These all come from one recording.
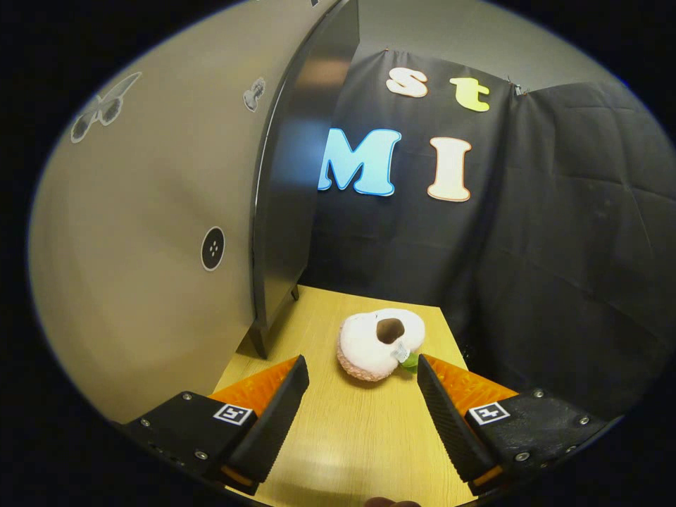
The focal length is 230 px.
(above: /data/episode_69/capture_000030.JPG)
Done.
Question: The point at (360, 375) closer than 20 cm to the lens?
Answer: No.

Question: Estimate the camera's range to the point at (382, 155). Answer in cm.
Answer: 74.2 cm.

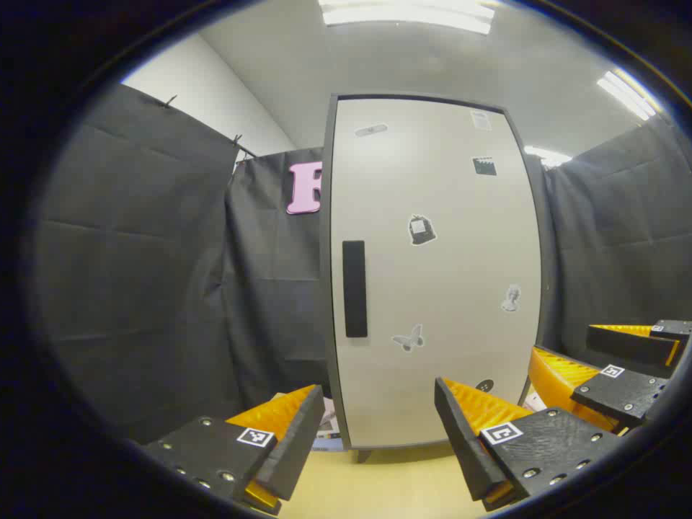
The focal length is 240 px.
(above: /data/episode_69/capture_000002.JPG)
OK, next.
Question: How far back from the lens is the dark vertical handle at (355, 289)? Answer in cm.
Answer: 31.6 cm.

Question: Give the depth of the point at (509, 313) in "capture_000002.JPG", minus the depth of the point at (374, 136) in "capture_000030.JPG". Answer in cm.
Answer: -42.9 cm.

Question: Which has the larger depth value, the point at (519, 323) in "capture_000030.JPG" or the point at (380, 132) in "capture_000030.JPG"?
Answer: The point at (380, 132) in "capture_000030.JPG".

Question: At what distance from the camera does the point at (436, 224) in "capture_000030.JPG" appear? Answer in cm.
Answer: 75.8 cm.

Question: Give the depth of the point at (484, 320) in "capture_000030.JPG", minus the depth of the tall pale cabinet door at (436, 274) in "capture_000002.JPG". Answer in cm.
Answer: 37.8 cm.

